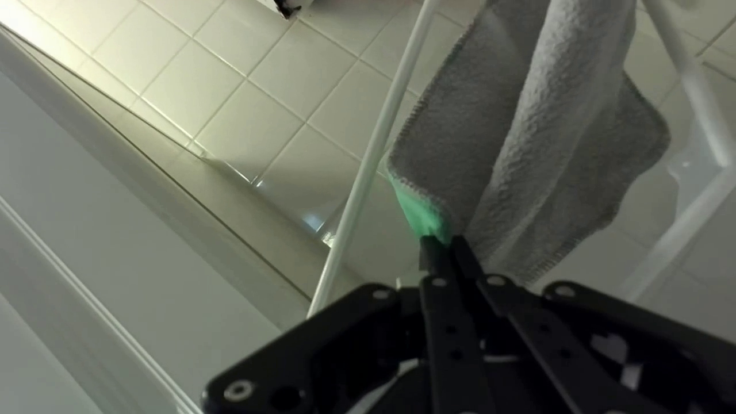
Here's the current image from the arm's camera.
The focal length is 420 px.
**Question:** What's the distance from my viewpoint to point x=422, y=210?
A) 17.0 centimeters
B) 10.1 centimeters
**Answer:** A) 17.0 centimeters

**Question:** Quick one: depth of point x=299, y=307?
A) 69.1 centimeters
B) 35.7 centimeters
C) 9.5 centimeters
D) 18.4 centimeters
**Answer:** D) 18.4 centimeters

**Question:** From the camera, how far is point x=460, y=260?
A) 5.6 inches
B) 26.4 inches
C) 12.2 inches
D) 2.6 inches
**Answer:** A) 5.6 inches

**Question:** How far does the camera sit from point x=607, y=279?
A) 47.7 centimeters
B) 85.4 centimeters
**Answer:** A) 47.7 centimeters

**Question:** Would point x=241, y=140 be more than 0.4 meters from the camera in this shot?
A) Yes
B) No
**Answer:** A) Yes

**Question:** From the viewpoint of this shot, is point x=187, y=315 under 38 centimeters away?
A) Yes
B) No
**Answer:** A) Yes

